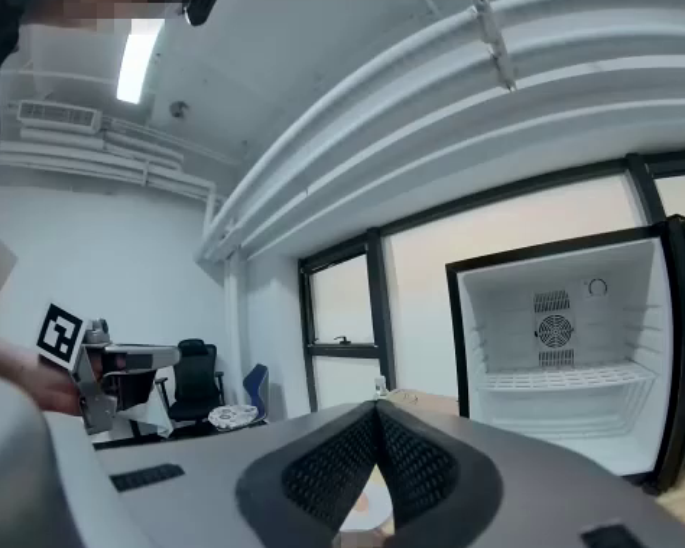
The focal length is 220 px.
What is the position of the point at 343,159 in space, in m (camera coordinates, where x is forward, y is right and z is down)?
(1.145, -0.009, -0.623)

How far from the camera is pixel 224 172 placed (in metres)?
2.467

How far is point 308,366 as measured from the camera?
197.0cm

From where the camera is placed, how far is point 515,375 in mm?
352

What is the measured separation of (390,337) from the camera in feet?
4.651

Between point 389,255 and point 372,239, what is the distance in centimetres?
16.8

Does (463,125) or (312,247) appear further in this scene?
(312,247)

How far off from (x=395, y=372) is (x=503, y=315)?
1070 millimetres

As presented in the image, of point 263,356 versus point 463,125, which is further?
point 263,356

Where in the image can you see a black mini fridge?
(583,339)

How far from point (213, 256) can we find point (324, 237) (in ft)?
4.863

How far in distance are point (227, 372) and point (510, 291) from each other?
277.4 cm

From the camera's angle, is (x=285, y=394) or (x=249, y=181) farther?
(x=285, y=394)

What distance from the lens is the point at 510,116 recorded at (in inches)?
29.17

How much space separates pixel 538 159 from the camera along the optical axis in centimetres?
73.9

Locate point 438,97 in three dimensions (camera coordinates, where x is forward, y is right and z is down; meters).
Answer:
(0.730, 0.365, -0.745)

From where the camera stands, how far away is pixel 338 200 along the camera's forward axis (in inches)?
58.72

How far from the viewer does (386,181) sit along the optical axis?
122.5 cm
